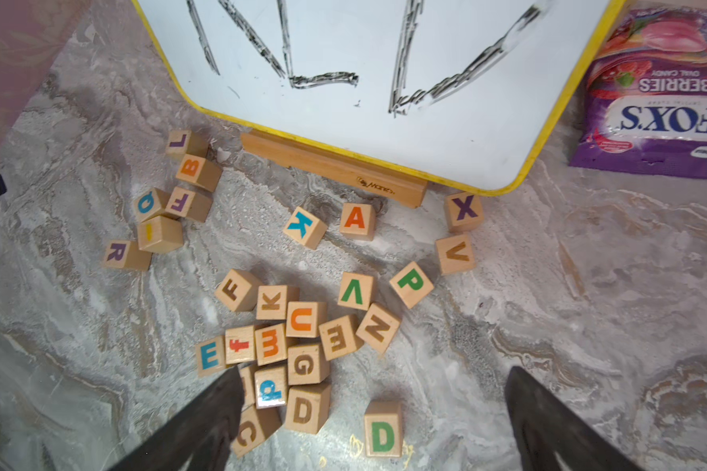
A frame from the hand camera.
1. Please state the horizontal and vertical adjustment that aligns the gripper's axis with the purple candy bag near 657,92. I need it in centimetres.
Move the gripper 25.3 cm to the right and 8.5 cm up.
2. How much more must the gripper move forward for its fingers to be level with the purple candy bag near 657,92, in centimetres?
Around 20.2 cm to go.
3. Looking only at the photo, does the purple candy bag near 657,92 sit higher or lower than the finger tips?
The purple candy bag near 657,92 is higher in the photo.
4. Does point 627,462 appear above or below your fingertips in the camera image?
In the camera image, point 627,462 is below the fingertips.
